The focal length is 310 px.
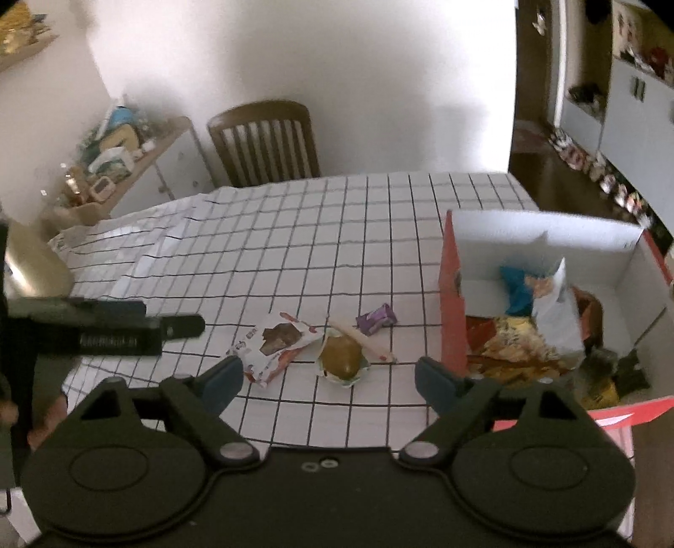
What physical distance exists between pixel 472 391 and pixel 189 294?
17.27 inches

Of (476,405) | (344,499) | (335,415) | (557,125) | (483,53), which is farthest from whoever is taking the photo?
(557,125)

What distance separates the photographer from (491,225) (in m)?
0.304

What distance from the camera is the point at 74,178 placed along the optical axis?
2.065 feet

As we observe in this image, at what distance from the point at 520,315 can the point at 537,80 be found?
2.813 metres

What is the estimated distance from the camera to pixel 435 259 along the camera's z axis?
402mm

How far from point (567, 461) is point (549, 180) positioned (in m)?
2.236

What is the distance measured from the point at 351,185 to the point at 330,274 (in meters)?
0.214

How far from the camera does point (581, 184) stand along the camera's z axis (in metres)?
1.568

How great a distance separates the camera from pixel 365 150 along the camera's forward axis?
1.139 metres

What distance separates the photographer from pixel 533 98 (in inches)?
76.98

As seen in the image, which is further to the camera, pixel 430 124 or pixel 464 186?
pixel 430 124

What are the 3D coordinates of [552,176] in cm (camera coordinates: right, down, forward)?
(149.2, -75.0, 165.9)

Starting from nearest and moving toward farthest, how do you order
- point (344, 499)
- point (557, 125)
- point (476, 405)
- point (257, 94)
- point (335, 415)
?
1. point (344, 499)
2. point (476, 405)
3. point (335, 415)
4. point (257, 94)
5. point (557, 125)

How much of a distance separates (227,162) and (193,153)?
0.148m

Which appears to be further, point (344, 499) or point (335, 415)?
point (335, 415)

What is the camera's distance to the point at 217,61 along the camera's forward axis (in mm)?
854

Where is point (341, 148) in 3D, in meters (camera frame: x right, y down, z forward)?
(0.033, -0.538, 1.137)

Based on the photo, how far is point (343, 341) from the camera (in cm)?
31.8

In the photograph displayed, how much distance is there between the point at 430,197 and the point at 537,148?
2186 millimetres

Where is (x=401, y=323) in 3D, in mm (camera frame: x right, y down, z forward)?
(78, 41, 351)

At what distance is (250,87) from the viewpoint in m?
0.943
